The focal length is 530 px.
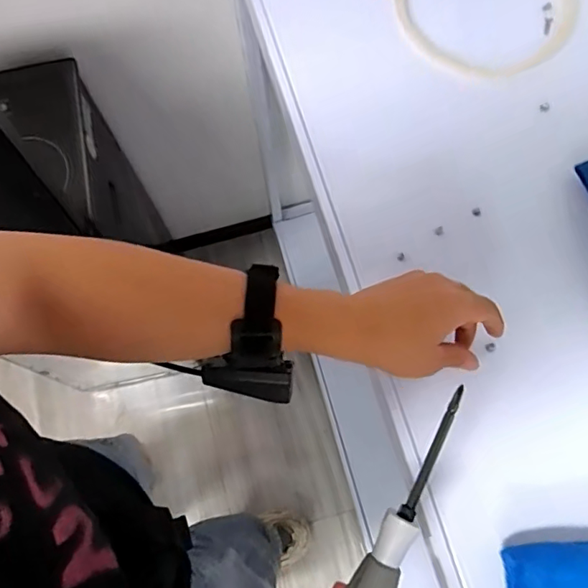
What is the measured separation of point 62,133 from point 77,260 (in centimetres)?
57.3

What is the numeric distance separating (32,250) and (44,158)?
445 millimetres

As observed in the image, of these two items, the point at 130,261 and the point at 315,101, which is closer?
the point at 130,261

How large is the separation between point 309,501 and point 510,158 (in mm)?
1095

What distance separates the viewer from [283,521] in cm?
117.9

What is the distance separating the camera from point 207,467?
1.360 metres

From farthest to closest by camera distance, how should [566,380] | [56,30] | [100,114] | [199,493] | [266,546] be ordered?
[199,493] → [266,546] → [100,114] → [56,30] → [566,380]

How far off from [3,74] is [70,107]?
10.7 cm

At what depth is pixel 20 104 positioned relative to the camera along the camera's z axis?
2.653ft

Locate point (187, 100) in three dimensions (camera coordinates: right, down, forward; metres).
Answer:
(-0.193, -0.344, 0.979)

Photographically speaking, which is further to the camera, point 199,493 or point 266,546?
point 199,493

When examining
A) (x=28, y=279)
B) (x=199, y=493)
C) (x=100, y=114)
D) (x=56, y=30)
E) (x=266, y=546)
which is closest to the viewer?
(x=28, y=279)

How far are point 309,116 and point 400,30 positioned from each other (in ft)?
0.416

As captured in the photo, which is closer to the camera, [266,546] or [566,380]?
[566,380]

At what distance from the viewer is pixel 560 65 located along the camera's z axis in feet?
1.826

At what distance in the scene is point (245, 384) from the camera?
1.323ft

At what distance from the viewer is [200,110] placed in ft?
3.288

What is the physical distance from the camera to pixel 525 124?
53.2cm

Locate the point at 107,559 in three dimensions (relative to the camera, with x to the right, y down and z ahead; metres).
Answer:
(-0.128, 0.182, 0.352)

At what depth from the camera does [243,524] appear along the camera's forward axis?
1.079 metres

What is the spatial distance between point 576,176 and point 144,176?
0.801 m

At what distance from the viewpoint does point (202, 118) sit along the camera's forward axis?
3.334 feet

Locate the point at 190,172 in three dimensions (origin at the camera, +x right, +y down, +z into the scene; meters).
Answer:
(-0.210, -0.243, 1.092)
